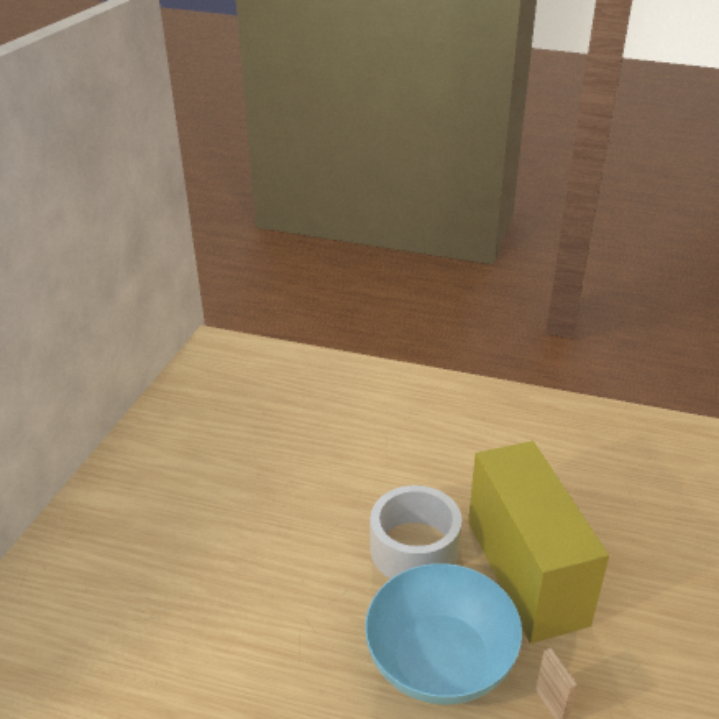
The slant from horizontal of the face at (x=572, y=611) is 90°.
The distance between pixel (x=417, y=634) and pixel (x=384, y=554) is 9 cm.
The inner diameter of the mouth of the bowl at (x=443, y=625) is 14 cm.
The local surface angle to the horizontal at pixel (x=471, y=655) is 0°.
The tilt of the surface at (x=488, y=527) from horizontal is 90°.
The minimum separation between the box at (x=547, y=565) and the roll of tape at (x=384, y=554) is 2 cm.
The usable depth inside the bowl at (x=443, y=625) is 4 cm.
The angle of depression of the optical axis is 36°.
